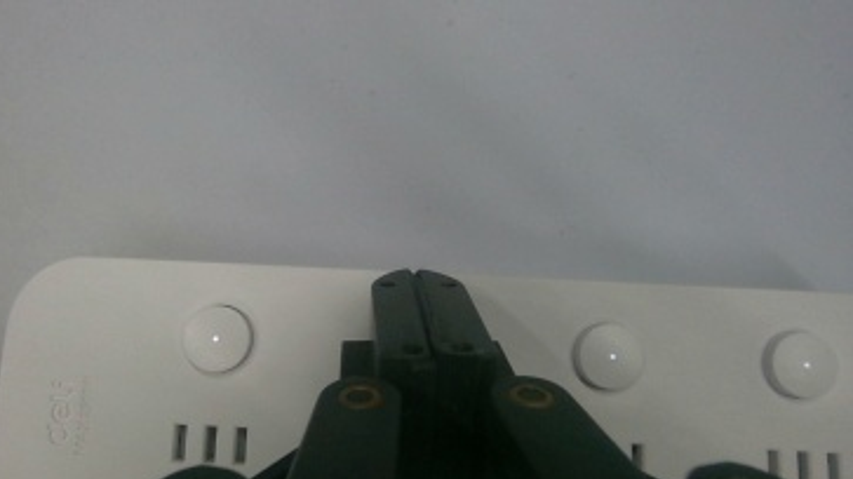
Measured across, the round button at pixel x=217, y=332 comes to 1.4cm.
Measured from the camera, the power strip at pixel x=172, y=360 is 10.8cm away.
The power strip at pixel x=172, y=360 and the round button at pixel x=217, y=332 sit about 1.1cm from each other.
